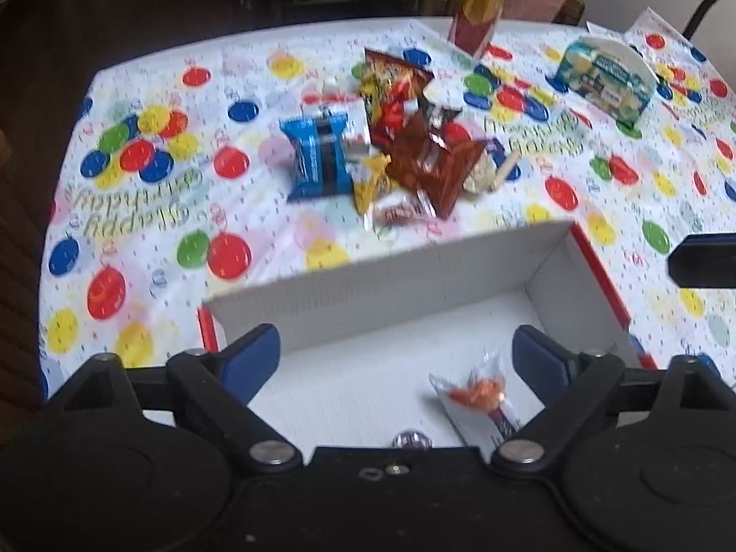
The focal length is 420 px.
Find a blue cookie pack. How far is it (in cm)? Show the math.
Position in the image: (320, 155)
Endpoints: (313, 115), (321, 198)
Size in pixels = sqrt((321 - 313)**2 + (198 - 115)**2) = 83 px
Actual size ~ 8.3 cm
Depth = focal length * actual size / size in pixels = 420 * 8.3 / 83 = 42.0 cm
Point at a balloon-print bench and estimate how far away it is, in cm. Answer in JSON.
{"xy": [691, 186], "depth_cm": 54.1}
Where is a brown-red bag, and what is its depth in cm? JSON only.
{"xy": [436, 169], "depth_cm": 41.7}
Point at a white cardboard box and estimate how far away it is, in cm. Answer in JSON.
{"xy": [385, 294], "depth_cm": 30.2}
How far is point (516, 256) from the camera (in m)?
0.331
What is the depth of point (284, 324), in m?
0.280
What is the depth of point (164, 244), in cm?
35.4
